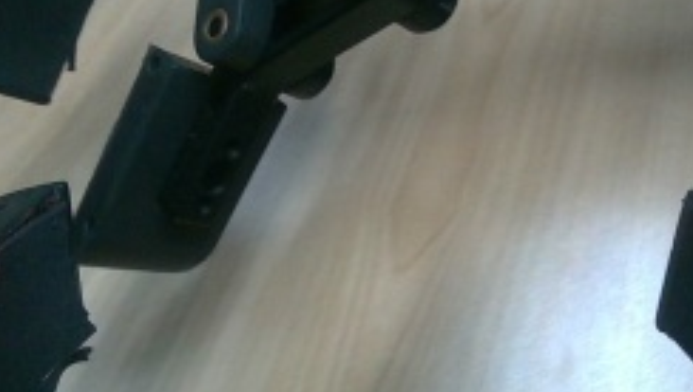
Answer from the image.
<question>Along the viewing direction, how far away is the spot at (x=328, y=373)? Answer in millimeters.</question>
<answer>About 196 millimeters.</answer>
<question>Along the viewing direction, how far away is the spot at (x=421, y=382)? Answer in millimeters.</question>
<answer>About 195 millimeters.</answer>
<question>Along the viewing direction, how far away is the spot at (x=620, y=177)? Answer in millimeters.</question>
<answer>About 234 millimeters.</answer>
